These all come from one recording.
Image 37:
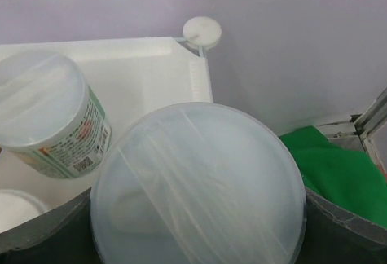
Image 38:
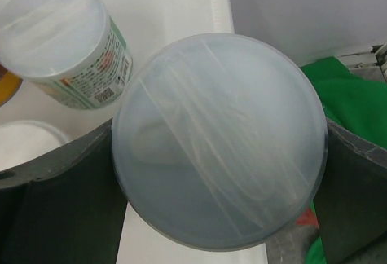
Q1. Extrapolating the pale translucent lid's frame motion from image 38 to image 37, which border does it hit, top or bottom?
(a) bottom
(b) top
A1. a

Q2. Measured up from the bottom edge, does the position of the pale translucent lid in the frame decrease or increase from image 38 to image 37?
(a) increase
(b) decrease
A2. b

